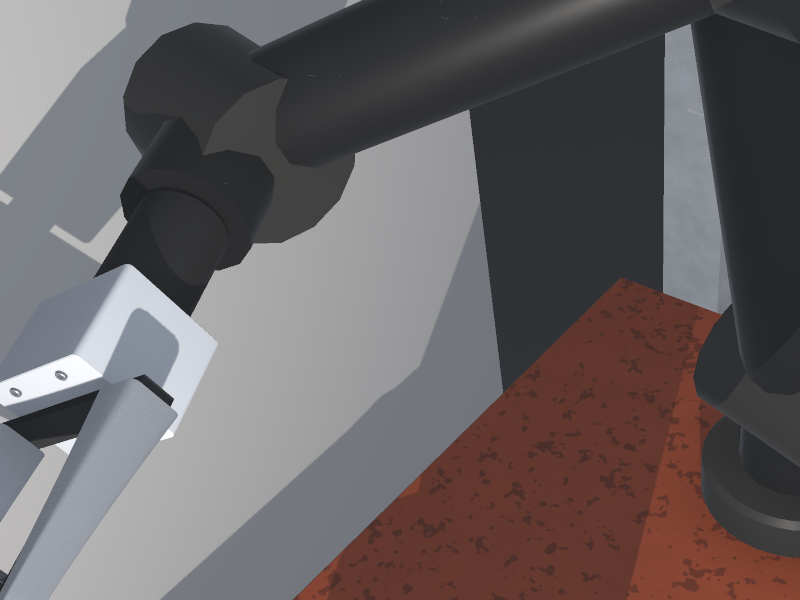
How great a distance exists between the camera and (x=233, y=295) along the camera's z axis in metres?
0.821

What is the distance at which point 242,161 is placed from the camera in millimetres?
521

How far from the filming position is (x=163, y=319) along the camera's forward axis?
458 mm

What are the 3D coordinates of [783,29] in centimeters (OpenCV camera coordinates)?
(15.1, -10.6, 42.7)

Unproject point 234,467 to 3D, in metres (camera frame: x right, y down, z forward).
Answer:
(-0.135, 0.137, 0.889)

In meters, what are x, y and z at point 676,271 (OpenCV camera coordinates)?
(0.498, -0.051, 1.956)

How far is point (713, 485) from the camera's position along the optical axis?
710mm

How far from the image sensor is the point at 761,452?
683mm

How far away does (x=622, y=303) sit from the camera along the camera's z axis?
91.2 cm

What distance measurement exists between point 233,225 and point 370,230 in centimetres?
40.3

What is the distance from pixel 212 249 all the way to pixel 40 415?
10.9 centimetres

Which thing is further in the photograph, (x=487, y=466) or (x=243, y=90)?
(x=487, y=466)

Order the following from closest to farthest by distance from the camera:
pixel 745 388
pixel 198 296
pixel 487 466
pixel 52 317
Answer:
pixel 52 317 → pixel 198 296 → pixel 745 388 → pixel 487 466

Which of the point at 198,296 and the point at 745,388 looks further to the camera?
the point at 745,388

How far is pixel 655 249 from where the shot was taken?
2.145 m

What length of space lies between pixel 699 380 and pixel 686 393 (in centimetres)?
13.9

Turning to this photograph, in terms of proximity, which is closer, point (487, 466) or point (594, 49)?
point (594, 49)

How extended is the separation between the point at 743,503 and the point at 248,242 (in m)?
0.371

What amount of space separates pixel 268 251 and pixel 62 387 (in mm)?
400

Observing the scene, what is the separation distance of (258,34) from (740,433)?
423 mm

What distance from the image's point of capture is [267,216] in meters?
0.549

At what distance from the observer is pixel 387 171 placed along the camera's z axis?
90.9cm

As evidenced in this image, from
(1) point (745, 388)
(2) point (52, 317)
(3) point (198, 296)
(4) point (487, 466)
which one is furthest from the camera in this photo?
(4) point (487, 466)
